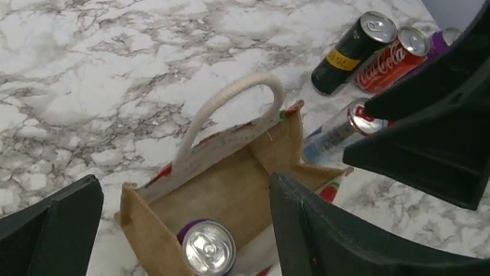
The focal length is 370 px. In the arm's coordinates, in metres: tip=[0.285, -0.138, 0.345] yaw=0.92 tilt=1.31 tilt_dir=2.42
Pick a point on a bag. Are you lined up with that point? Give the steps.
Bag: at (216, 179)
Going straight down, the gripper lands at: (130, 261)
Error right in the image ≈ 0.108 m
Error up in the image ≈ 0.109 m
Image right, in the arm's axes = (cos(yaw), sin(yaw)) = (cos(0.92), sin(0.92)) = (0.606, 0.796)
Image up, in the arm's axes = (-sin(yaw), cos(yaw)) = (-0.796, 0.606)
Move = error right × image right + error up × image up = 0.108 × (0.606, 0.796) + 0.109 × (-0.796, 0.606) = (-0.021, 0.152) m
Goal = tip + move = (0.285, -0.138) + (-0.021, 0.152) = (0.264, 0.014) m
Length of the move = √((-0.021)² + 0.152²) = 0.153 m
Lined up (within 0.02 m)? 0.153 ≥ 0.02, so no
